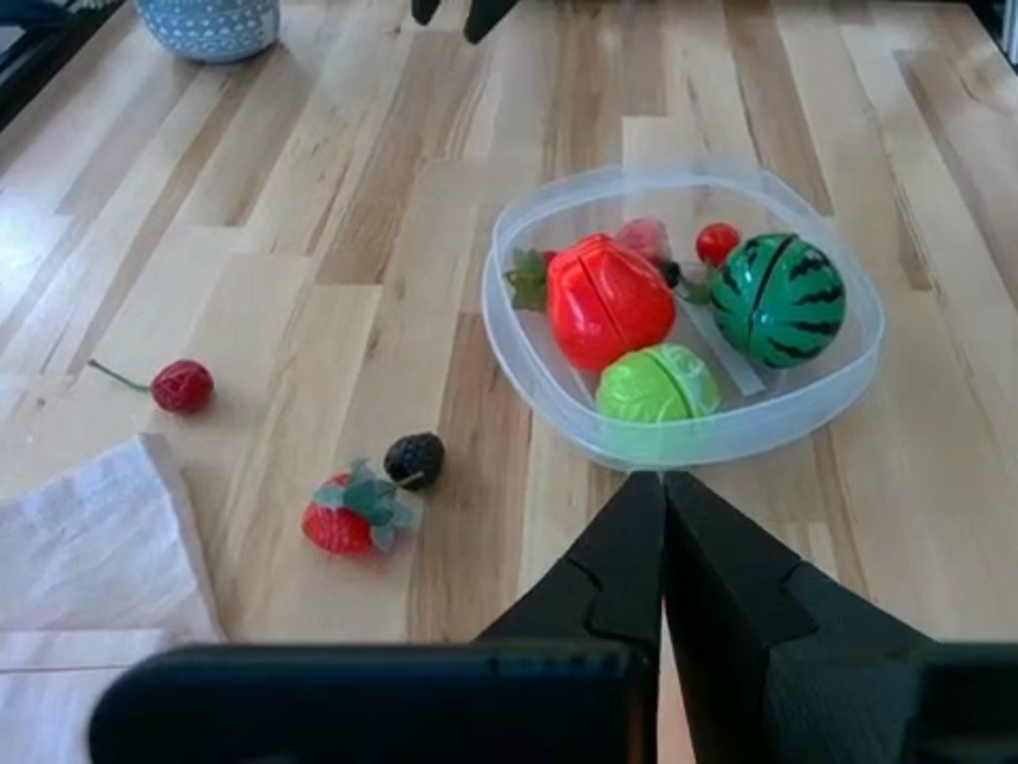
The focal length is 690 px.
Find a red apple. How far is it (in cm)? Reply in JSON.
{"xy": [609, 300], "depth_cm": 30.5}
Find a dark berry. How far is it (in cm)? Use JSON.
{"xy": [416, 455], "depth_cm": 29.1}
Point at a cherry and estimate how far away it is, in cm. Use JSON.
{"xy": [183, 383], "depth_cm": 31.5}
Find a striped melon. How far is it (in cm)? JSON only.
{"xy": [779, 300], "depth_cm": 29.7}
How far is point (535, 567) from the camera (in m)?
0.28
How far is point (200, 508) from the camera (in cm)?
29.2
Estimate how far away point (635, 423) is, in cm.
27.8
